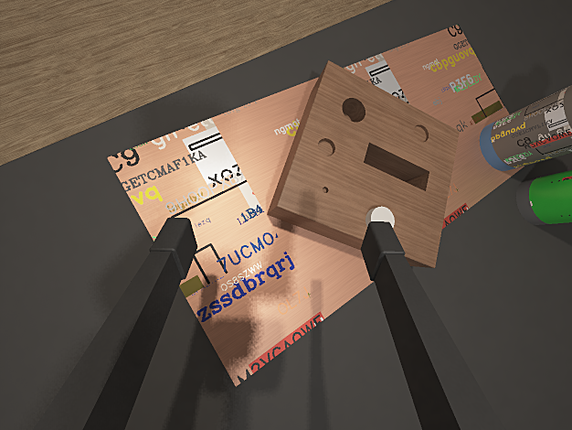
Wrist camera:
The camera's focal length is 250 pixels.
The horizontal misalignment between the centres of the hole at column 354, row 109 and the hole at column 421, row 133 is 0.075 m.
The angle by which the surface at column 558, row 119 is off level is 90 degrees.
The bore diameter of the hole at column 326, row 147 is 0.016 m.
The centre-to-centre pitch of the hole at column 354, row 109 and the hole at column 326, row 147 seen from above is 0.048 m.
